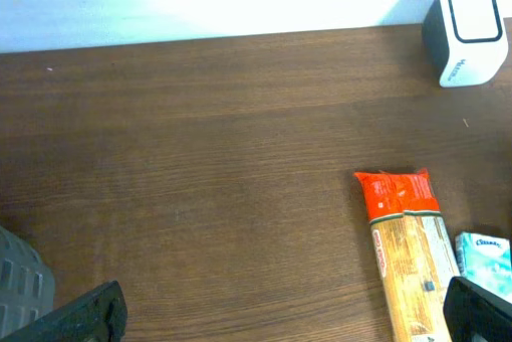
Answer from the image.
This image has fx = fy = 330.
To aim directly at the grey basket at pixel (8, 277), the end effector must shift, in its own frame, down.
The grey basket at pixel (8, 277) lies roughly 27 cm from the fingertips.
